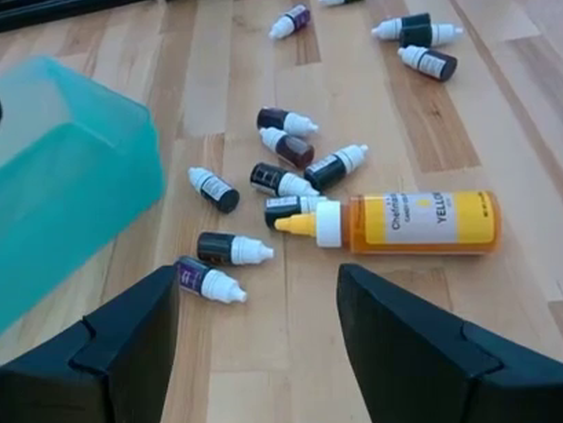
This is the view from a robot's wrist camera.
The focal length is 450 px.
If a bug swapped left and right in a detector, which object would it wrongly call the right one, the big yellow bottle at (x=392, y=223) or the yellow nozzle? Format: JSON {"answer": "the yellow nozzle"}
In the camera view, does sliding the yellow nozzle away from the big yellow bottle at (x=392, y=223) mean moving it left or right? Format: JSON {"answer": "left"}
